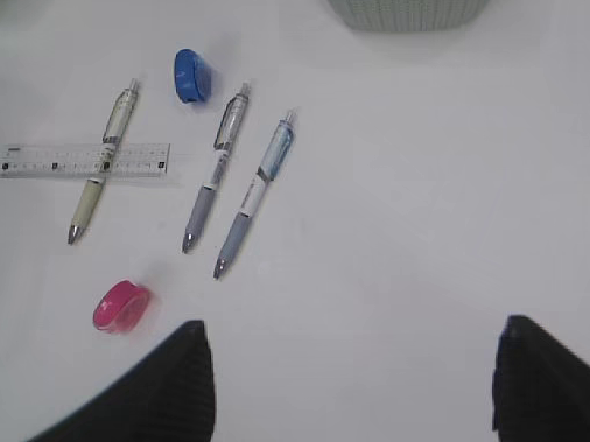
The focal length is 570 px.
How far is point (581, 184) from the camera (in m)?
0.44
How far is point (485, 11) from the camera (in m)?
0.48
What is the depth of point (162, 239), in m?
0.47
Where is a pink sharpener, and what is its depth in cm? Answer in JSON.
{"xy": [121, 307], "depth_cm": 42.9}
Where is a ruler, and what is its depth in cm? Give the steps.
Location: (22, 161)
Edge pixels: (0, 162), (167, 160)
Size in pixels = sqrt((167 - 0)**2 + (162 - 160)**2) = 167 px
Actual size ~ 15.2 cm
Depth = focal length * actual size / size in pixels = 570 * 15.2 / 167 = 51.9 cm
